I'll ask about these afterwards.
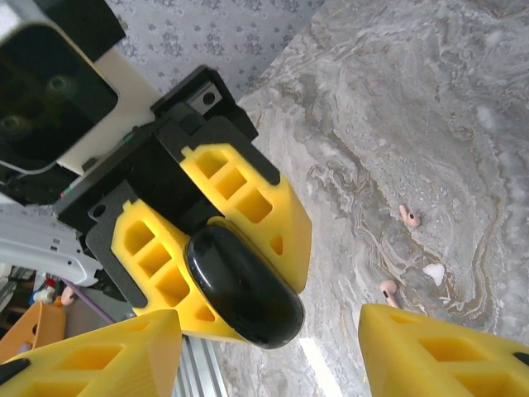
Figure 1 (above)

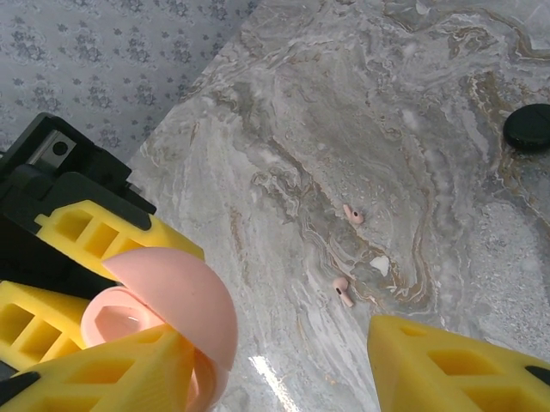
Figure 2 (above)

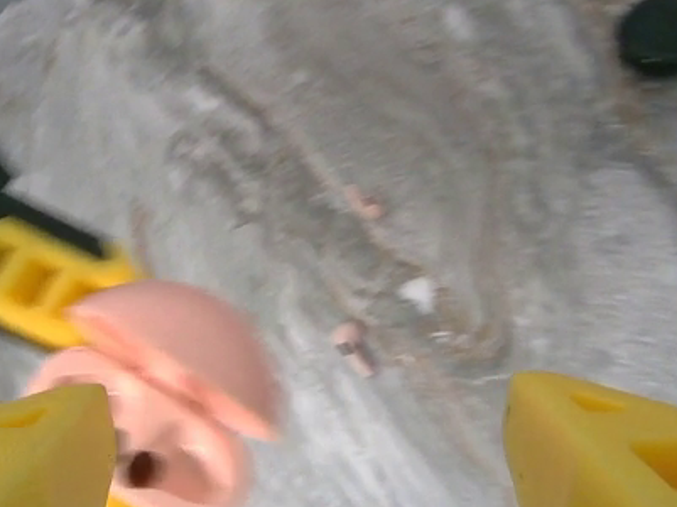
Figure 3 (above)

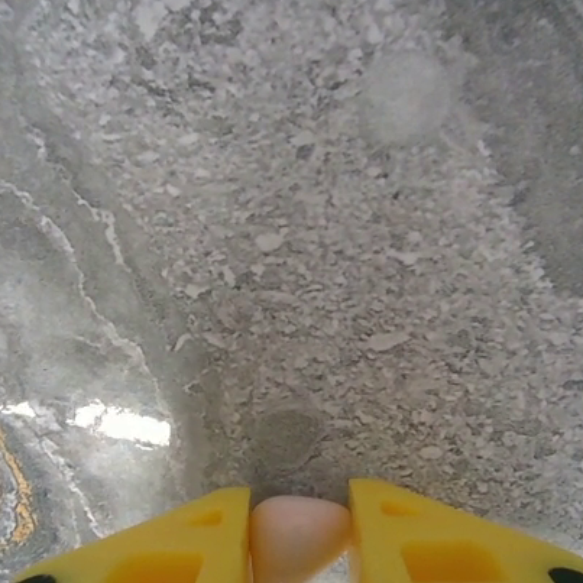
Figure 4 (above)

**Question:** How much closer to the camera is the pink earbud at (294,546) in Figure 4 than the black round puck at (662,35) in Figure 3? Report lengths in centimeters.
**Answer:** 27 cm

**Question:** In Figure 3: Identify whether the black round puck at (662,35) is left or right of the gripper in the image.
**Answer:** right

